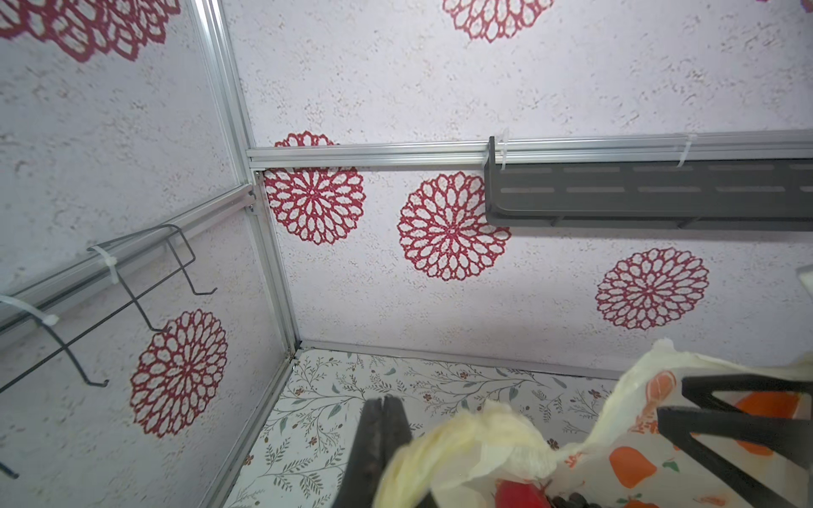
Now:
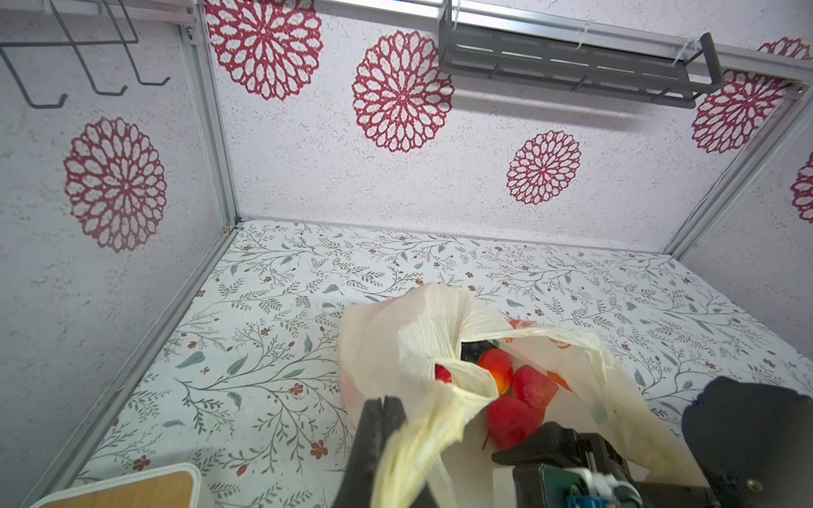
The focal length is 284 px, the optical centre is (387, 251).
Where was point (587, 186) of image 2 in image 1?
[727, 309]
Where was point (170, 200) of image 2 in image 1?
[231, 357]
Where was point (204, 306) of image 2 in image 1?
[249, 480]
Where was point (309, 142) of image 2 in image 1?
[359, 277]
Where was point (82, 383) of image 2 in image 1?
out of view
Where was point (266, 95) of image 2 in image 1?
[317, 241]
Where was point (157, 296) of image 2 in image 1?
[213, 458]
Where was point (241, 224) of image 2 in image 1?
[299, 353]
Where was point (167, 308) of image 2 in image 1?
[222, 467]
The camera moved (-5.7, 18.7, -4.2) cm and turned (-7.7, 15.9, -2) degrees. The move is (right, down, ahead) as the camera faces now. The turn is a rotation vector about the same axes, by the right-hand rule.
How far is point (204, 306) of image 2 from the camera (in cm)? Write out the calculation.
Same point in image 1: (249, 480)
Lens distortion: small, but non-square pixels can throw off triangulation
Depth by eye ~ 44.8 cm
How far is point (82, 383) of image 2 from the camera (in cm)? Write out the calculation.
Same point in image 1: out of view, so can't triangulate
Depth by eye ~ 34.4 cm
